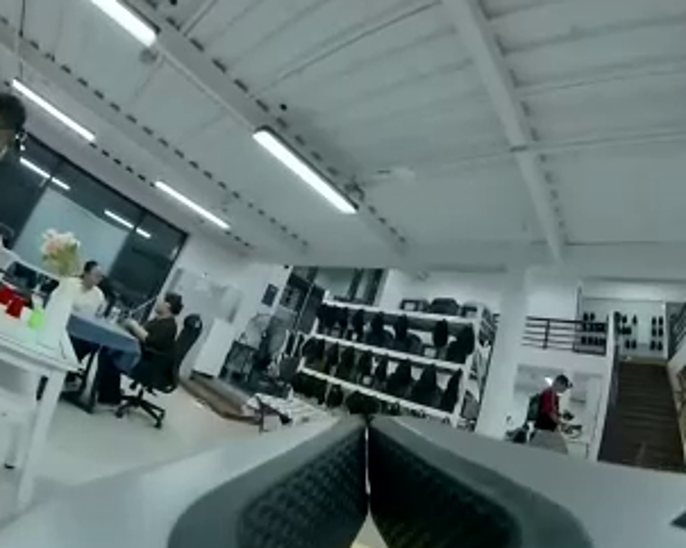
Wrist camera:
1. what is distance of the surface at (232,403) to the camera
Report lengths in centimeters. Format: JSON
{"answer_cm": 491.2}
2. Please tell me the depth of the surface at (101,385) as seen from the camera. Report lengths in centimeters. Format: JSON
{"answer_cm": 273.5}
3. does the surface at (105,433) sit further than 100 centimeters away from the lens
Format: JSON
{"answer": true}
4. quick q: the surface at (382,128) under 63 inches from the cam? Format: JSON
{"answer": false}
